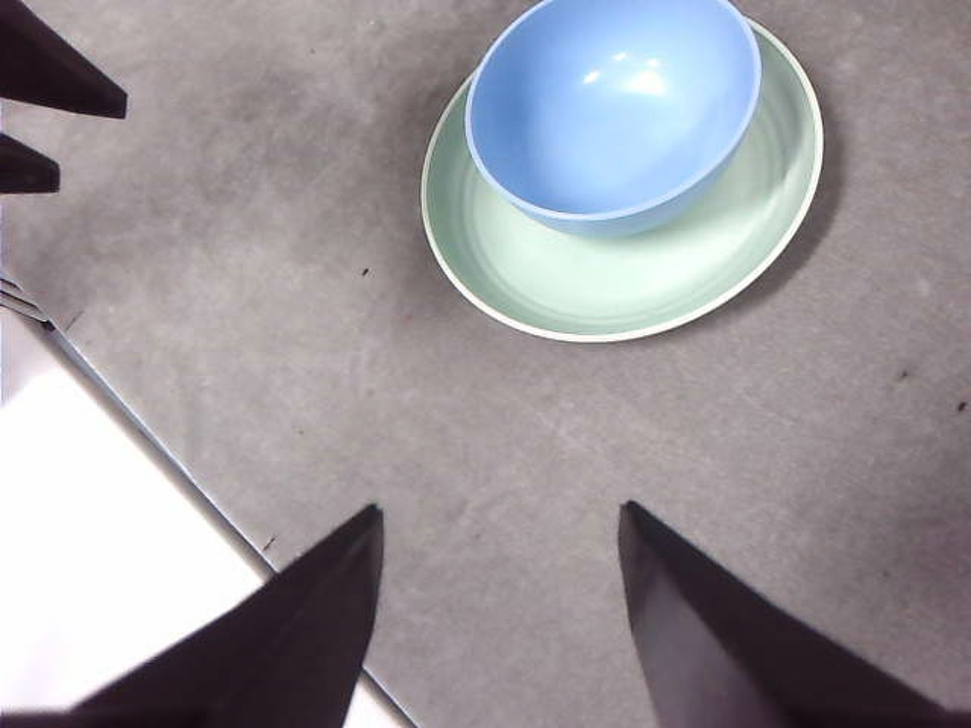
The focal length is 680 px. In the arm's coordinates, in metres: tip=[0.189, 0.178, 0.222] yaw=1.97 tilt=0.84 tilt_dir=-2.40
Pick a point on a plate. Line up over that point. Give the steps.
Plate: at (607, 279)
Spot straight below the gripper: (651, 603)
Offset right in the image ≈ -0.008 m
Offset up in the image ≈ 0.153 m
Image right, in the arm's axes = (cos(yaw), sin(yaw)) = (cos(1.97), sin(1.97)) = (-0.389, 0.921)
Image up, in the arm's axes = (-sin(yaw), cos(yaw)) = (-0.921, -0.389)
Move = offset right * image right + offset up * image up = -0.008 * (-0.389, 0.921) + 0.153 * (-0.921, -0.389) = (-0.138, -0.067) m
Target = tip + move = (0.189, 0.178) + (-0.138, -0.067) = (0.051, 0.111) m
Distance to move = sqrt((-0.138)^2 + (-0.067)^2) = 0.153 m
Lined up to begin with (within 0.02 m)? 0.153 >= 0.02, so no
